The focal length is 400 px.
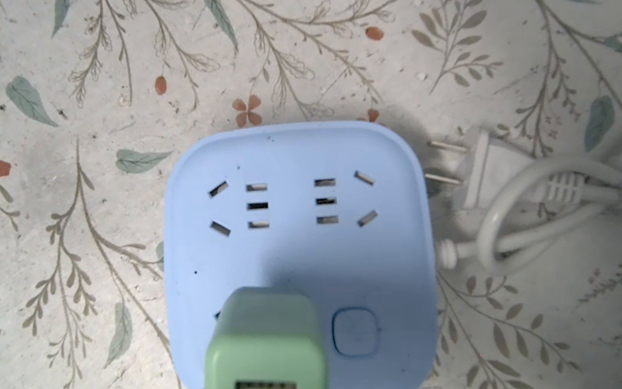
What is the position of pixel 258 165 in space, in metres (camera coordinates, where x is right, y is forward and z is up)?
(-0.020, 0.147, 0.010)

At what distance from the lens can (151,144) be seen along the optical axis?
176mm

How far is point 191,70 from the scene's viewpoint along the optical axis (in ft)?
0.587

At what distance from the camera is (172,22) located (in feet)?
0.591

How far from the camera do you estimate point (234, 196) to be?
0.146 metres

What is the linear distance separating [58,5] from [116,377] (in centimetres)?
16.5

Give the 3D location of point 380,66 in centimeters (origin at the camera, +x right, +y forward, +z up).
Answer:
(3.0, 18.2, 5.3)

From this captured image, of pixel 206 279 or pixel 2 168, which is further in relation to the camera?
pixel 2 168

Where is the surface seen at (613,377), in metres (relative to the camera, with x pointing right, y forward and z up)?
(0.120, 0.176, -0.069)

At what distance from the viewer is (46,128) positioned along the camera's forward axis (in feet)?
0.573

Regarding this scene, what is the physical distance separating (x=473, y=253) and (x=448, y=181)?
0.093ft

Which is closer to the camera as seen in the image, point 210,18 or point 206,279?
point 206,279

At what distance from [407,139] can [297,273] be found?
7.6 cm

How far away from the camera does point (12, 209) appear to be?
17.2 cm

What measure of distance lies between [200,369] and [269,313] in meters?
0.065

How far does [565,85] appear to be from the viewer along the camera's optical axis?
0.602ft

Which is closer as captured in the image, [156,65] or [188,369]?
[188,369]

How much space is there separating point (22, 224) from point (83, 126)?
0.167 ft

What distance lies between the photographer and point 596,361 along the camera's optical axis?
176 millimetres

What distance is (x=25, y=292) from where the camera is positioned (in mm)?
169

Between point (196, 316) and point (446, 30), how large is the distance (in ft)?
0.506
